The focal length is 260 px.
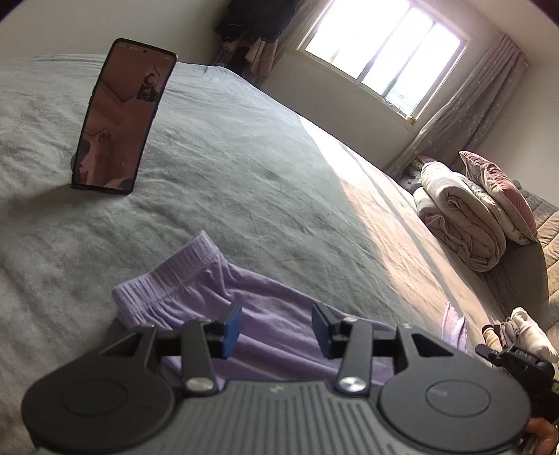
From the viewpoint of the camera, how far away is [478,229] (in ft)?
3.099

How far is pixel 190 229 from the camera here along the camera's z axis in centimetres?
26.0

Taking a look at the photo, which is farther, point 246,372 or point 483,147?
point 483,147

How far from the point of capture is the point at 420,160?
1.954 meters

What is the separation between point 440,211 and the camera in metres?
1.006

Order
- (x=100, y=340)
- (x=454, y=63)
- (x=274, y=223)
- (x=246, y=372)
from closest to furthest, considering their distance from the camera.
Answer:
(x=100, y=340) < (x=246, y=372) < (x=274, y=223) < (x=454, y=63)

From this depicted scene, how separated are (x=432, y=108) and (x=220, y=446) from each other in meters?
2.804

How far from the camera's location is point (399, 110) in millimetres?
2152

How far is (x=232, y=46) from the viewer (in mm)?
1842

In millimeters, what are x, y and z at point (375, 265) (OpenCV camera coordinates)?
(177, 34, 439)

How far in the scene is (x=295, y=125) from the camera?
1075 mm

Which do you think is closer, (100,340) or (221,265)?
(100,340)

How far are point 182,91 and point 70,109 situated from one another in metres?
0.426

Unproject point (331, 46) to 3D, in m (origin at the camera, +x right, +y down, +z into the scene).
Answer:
(0.566, -2.021, 2.036)

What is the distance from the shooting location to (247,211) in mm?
347

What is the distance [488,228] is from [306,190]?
1.021m

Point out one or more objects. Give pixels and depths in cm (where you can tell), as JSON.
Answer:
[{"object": "phone", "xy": [122, 119], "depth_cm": 21.1}, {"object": "grey-green bedspread", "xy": [245, 168], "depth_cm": 44.7}, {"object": "elastic waistband", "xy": [164, 277], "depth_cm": 17.8}, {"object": "bright window", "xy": [381, 53]}, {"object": "lilac trousers", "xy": [196, 280], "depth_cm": 19.6}, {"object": "rolled quilt", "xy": [461, 224], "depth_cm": 96.6}]

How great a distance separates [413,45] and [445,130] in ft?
3.227
